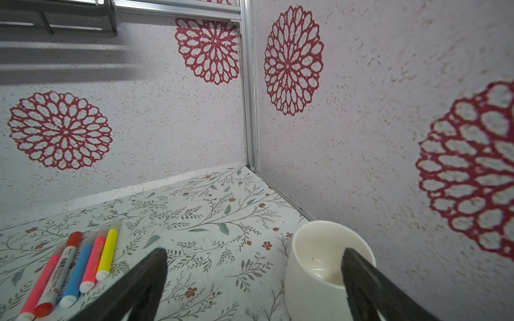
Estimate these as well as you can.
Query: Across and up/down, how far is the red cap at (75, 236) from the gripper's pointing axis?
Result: Left: 32.5 cm, down: 18.3 cm
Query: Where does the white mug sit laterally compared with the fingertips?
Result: Right: 5.7 cm
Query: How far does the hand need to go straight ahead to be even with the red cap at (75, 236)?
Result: 17.2 cm
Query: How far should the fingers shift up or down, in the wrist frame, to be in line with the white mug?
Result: Down: 9.3 cm
